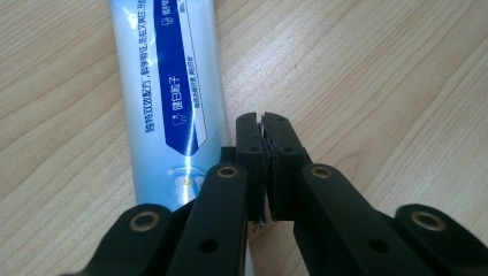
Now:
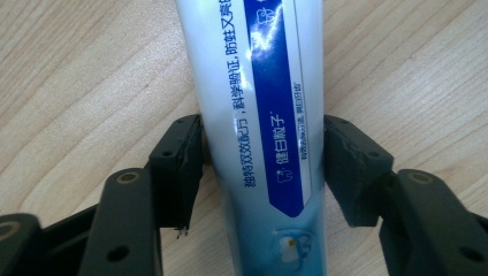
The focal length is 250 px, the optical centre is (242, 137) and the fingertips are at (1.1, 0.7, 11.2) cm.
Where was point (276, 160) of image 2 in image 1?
[172, 107]
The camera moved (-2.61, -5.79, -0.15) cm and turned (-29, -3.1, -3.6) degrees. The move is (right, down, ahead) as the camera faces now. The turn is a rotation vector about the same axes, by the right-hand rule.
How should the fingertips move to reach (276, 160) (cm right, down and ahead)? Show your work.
Same point in image 1: (172, 107)
Lens distortion: small
Without the rotation = (172, 107) rotated by (29, 3.1, 3.6) degrees = (180, -47)
Shift in y = -47 - 160 = -207 px
Pixels from centre = -47 - 137 = -184 px
Depth = (focal length * move down - pixels from centre * move ahead) / shift = (250 * (-5.79) - (-184) * (-0.15)) / (-207) = (-1447.5 - 27.6) / (-207) = -1475.1 / (-207) = 7.1 cm
Right of the camera = (x - centre x) * depth / focal length = (276 - 242) * 7.1 / 250 = 1.0 cm
Down from the camera = (y - centre y) * depth / focal length = (160 - 137) * 7.1 / 250 = 0.7 cm
From the fingertips = (right, down, depth) - fingertips = (1.0, 0.7, 7.1) - (1.1, 0.7, 11.2) = (-0.1, 0.0, -4.1) cm
Is that point where the fingertips would close? maybe
